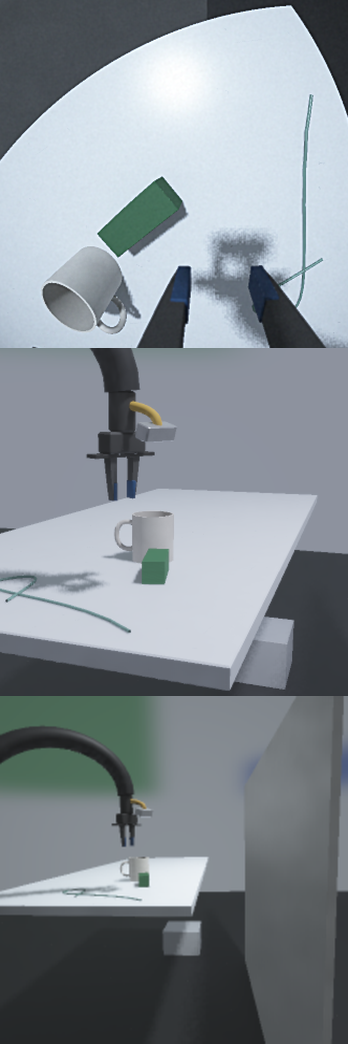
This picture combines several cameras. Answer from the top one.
How far away does the block at (140, 216) sit from the point where this was shot? (Unit: inches) About 8.4 inches
Let me know the depth of the mug at (91, 285). (Unit: inches) About 7.9 inches
Estimate the camera's range to the point at (96, 114). (Unit: inches) About 9.9 inches
Compute the depth of the point at (125, 106) in camera coordinates. (Unit: inches) About 9.6 inches
Give the 3D distance separating the block at (140, 216) and the mug at (91, 285). (Unit: inches) About 4.1 inches
